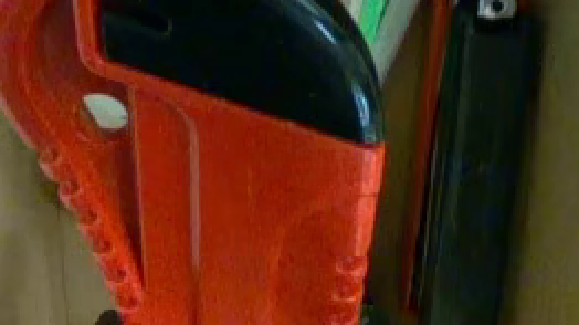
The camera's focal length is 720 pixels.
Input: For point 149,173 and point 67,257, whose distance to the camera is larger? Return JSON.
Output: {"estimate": "point 67,257"}
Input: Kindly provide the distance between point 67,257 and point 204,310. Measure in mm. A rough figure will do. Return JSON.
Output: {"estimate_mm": 164}
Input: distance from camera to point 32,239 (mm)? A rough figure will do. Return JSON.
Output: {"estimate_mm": 206}
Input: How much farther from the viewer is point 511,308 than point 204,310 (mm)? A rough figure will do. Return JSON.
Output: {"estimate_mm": 114}
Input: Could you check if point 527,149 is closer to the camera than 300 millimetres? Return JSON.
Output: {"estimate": true}
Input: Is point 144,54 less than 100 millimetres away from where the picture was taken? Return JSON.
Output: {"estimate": true}
